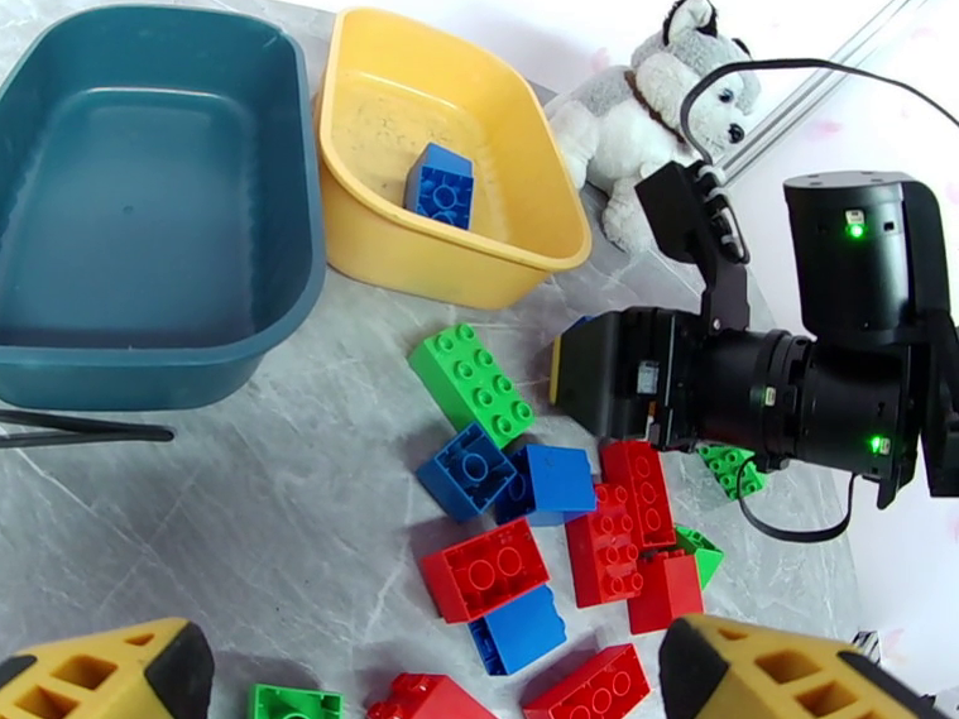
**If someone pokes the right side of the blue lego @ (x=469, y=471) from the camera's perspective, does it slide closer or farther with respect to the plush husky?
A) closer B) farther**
B)

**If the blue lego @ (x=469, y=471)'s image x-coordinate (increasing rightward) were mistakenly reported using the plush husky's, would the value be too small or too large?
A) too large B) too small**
A)

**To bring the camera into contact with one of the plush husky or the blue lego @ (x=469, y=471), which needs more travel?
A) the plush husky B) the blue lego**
A)

